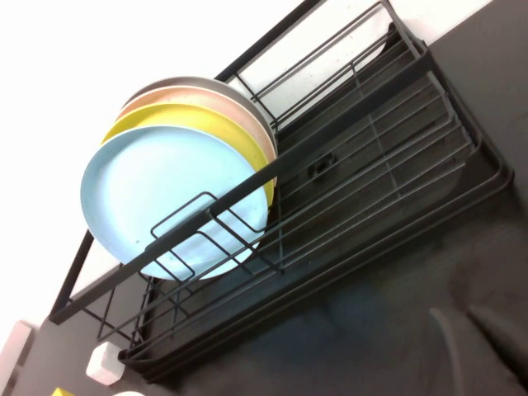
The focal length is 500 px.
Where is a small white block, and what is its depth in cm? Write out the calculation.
Position in the image: (105, 369)
Endpoints: (90, 357), (124, 370)
Apparent size = √((124 - 90)² + (370 - 357)²) = 36 px
True size ≈ 4.2 cm
Distance from the camera = focal length × true size / apparent size = 500 × 4.2 / 36 = 58.3 cm
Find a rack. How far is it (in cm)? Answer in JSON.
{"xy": [384, 157], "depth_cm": 52.2}
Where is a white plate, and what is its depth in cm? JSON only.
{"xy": [149, 169], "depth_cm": 49.9}
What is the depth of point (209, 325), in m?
0.54
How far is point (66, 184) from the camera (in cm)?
73.8
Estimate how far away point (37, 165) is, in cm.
71.5
